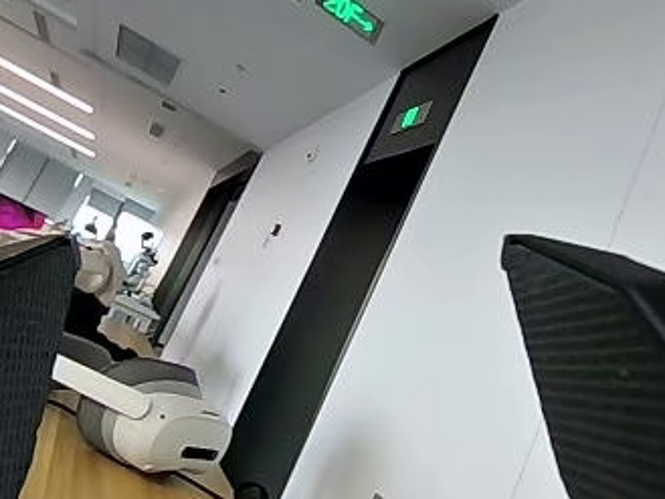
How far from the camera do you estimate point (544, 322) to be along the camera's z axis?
90mm

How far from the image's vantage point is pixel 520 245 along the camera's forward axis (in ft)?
0.327

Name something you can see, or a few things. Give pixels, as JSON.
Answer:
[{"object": "wooden desk", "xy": [142, 491]}, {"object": "dark doorway", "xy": [352, 281]}]

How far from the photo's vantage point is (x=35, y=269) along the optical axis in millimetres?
86

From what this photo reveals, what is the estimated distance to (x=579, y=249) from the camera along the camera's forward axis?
0.088 metres

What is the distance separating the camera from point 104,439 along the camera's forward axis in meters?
0.631

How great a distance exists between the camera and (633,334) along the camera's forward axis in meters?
0.071

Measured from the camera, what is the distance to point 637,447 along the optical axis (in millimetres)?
71
